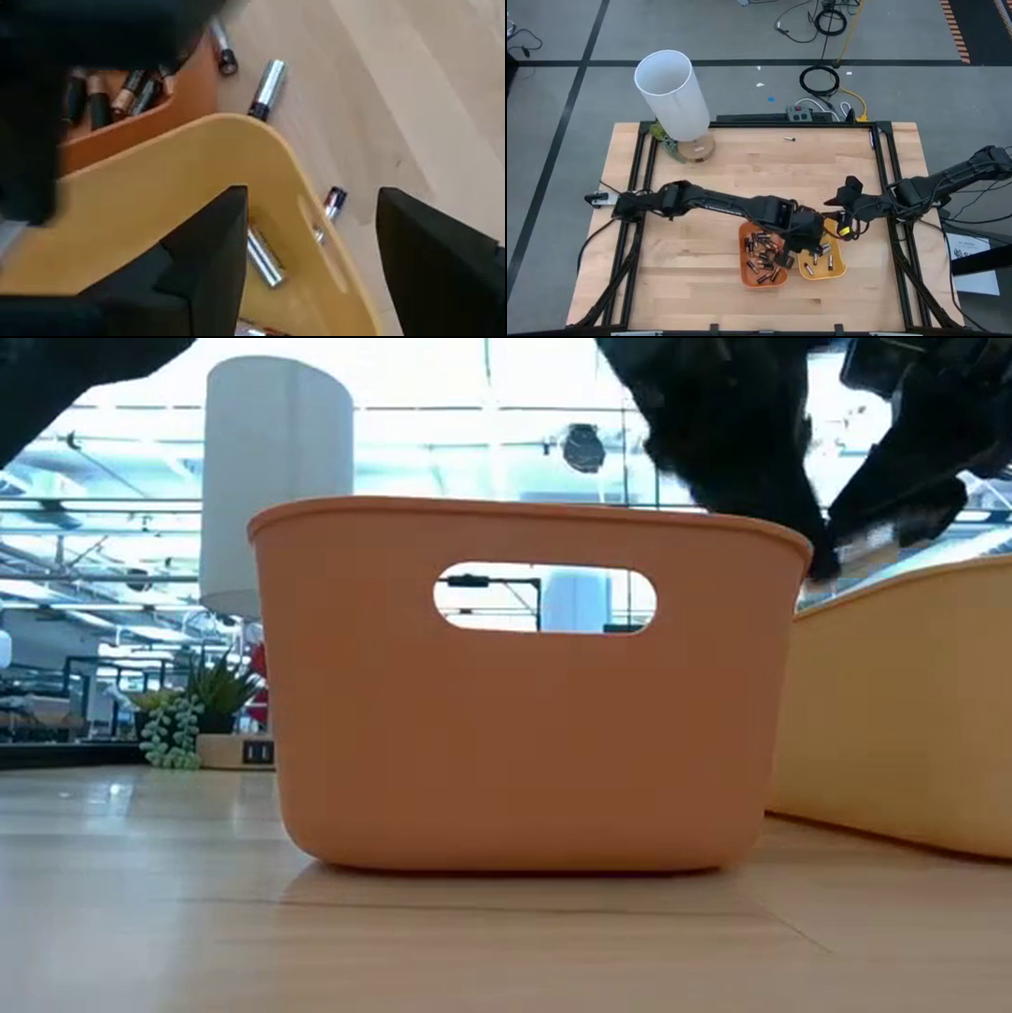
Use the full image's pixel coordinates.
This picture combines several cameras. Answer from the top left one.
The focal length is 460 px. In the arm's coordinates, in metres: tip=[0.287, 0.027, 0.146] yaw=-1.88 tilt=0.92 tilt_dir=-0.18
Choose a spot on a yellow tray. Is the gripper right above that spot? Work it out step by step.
Yellow tray: pixel (200, 172)
Where the gripper would land: (335, 281)
Offset right in the picture ≈ -0.067 m
Offset up in the picture ≈ 0.061 m
Picture right, in the arm's axes = (cos(yaw), sin(yaw)) = (cos(-1.88), sin(-1.88)) = (-0.304, -0.953)
Picture up, in the arm's axes = (-sin(yaw), cos(yaw)) = (0.953, -0.304)
Move = offset right · picture right + offset up · picture up = -0.067 · (-0.304, -0.953) + 0.061 · (0.953, -0.304) = (0.079, 0.045) m
New position = tip + move = (0.287, 0.027) + (0.079, 0.045) = (0.366, 0.072) m
Length of the move = √(0.079² + 0.045²) = 0.091 m
Lined up (within 0.02 m)? 0.091 ≥ 0.02, so no
